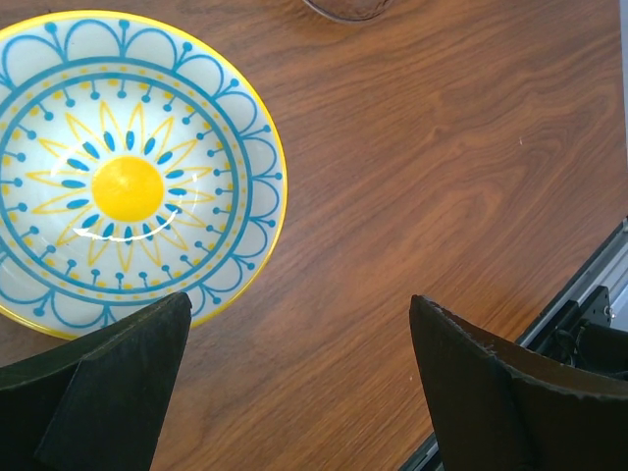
What's the z-distance of the surface at (148,80) from the camera? A rough figure will do. Answer in a sentence. Answer: From the look of it, the surface at (148,80) is 159 mm from the camera.
Is the gap between the camera and the surface at (479,422) smaller than 200 mm? Reply YES or NO. Answer: YES
In this picture, how far from the camera is the surface at (131,370)? A rough figure will do. Answer in a sentence. Answer: From where the picture was taken, the surface at (131,370) is about 100 mm away.
